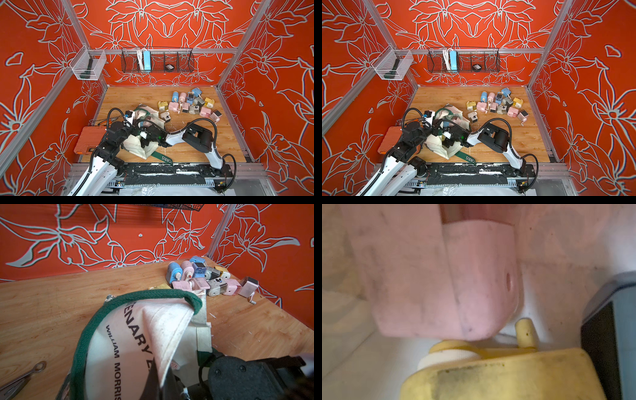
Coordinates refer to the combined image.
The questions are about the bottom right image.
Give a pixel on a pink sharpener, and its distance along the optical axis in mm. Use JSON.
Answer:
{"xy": [436, 267], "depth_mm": 88}

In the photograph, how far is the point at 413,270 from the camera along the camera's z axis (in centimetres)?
9.2

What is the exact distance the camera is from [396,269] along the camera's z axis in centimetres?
9.5

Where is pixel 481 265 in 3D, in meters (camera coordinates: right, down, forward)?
(0.002, -0.013, 0.084)

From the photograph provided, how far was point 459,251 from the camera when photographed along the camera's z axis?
8.4 cm

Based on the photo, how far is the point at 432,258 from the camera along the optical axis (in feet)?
0.288

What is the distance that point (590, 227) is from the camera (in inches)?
3.59

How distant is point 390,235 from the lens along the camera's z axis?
93mm

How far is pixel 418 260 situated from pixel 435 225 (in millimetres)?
15

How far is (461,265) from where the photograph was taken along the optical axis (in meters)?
0.084

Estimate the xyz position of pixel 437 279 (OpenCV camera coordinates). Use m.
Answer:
(-0.017, -0.008, 0.089)

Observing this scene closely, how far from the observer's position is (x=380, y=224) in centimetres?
9.4

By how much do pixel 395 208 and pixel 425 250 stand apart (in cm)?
1.9
